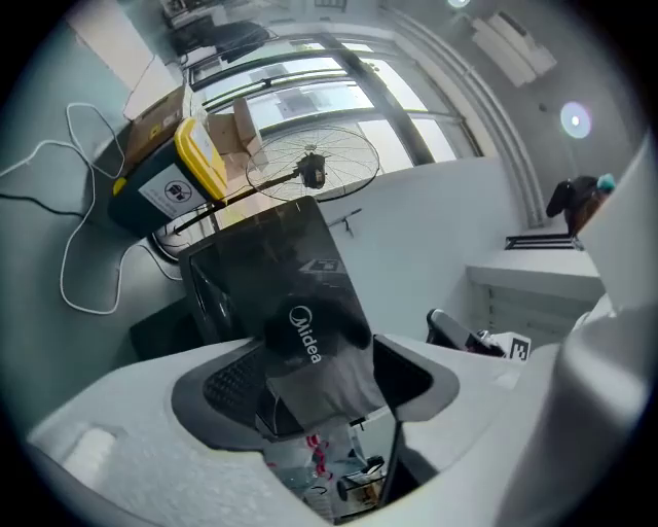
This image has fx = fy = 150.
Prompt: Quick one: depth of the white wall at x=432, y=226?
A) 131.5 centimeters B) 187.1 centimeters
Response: A

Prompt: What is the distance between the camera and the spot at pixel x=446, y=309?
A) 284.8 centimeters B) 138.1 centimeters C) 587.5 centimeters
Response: B

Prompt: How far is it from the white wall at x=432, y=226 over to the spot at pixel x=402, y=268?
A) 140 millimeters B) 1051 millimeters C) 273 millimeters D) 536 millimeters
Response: D

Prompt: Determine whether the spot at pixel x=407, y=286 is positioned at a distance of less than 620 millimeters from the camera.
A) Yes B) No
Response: B

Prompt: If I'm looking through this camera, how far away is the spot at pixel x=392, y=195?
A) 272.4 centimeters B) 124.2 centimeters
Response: B

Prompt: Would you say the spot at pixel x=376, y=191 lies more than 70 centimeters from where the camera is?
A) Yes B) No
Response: A

